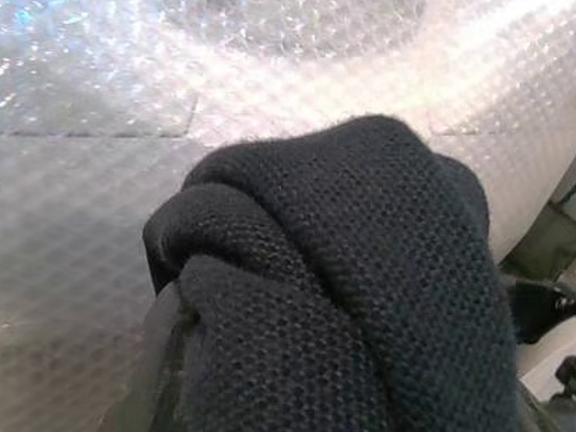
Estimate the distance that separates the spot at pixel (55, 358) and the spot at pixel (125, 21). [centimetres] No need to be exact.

14

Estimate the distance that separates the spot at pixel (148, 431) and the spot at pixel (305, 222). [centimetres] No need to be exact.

3

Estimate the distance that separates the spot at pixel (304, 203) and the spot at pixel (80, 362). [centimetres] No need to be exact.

21

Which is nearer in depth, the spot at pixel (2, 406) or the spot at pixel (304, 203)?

spot at pixel (304, 203)

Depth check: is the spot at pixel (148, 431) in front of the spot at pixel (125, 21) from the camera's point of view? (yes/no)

yes

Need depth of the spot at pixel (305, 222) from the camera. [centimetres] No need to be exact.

6

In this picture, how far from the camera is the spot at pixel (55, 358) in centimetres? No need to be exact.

23

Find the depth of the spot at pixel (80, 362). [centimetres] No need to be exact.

24

